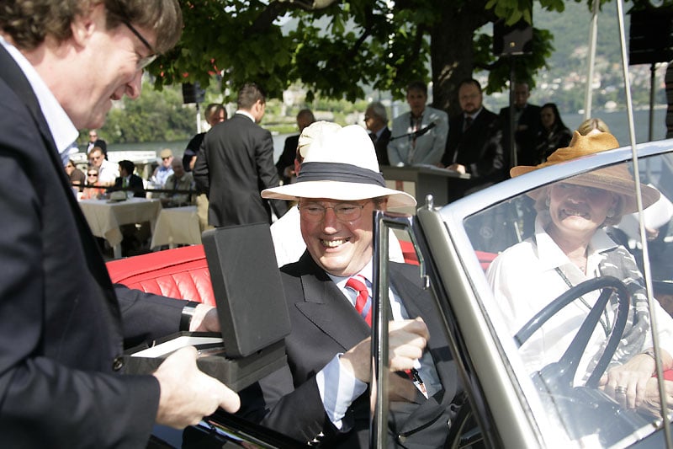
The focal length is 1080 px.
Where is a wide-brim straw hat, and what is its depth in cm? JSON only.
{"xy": [339, 168], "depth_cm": 248.7}
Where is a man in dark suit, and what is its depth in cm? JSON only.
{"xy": [346, 315], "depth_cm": 222.2}
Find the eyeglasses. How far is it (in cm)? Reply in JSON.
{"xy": [338, 211], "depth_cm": 241.7}
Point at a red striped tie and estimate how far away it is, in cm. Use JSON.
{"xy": [361, 297], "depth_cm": 231.0}
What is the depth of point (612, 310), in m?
1.88
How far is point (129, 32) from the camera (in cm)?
172.3
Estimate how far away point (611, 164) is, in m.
1.90
